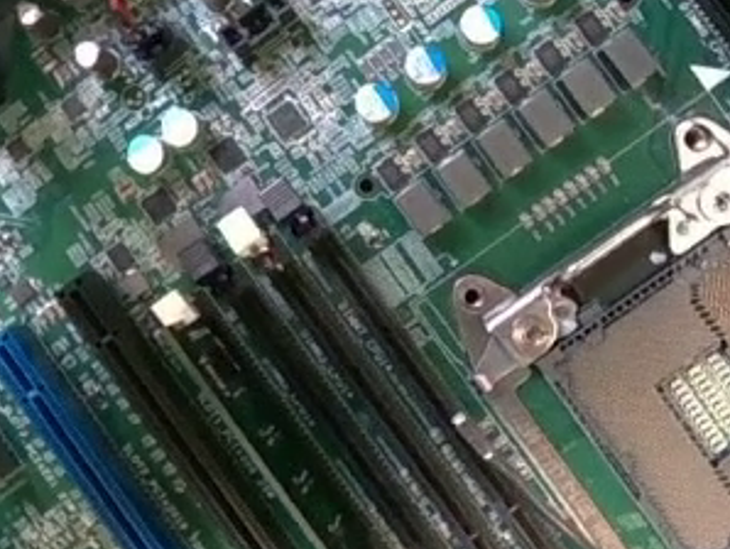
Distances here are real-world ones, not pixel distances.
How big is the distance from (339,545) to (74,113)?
0.362 ft

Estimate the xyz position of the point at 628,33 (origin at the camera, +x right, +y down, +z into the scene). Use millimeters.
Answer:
(53, -48, 195)

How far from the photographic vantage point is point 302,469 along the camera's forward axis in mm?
207

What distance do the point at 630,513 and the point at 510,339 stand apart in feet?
0.15

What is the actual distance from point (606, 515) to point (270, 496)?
7.2 centimetres

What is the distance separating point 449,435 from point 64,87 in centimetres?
11.3

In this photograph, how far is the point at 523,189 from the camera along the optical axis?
205 millimetres

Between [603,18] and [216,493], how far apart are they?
12.9 centimetres

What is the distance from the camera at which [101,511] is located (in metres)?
0.20

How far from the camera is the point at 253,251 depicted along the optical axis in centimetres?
19.4

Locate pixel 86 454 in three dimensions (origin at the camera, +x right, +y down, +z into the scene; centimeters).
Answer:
(-5.9, 3.8, 20.3)

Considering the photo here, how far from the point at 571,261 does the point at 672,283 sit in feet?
0.07

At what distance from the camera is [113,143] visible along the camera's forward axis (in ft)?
0.69

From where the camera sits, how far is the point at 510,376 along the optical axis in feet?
0.68

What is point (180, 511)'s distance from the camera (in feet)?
0.70

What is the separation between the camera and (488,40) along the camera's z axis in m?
0.20

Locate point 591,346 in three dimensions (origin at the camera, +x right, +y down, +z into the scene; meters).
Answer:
(0.047, 0.015, 0.204)

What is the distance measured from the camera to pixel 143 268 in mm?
211
